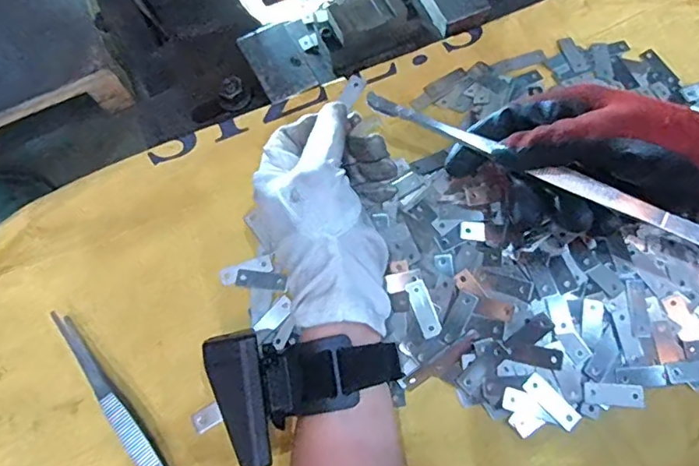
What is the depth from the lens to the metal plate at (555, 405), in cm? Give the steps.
Opposite edges: (528, 378), (576, 425)
Real size across the view ≈ 4.0 cm
Apparent size = sqrt((576 - 528)^2 + (425 - 378)^2) = 67 px
Focal length ≈ 520 px
Depth = focal length * real size / apparent size = 520 * 4.0 / 67 = 31.0 cm
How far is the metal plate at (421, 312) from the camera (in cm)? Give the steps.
Opposite edges: (412, 281), (435, 337)
Real size across the view ≈ 3.9 cm
Apparent size = sqrt((435 - 412)^2 + (337 - 281)^2) = 61 px
Depth = focal length * real size / apparent size = 520 * 3.9 / 61 = 33.2 cm
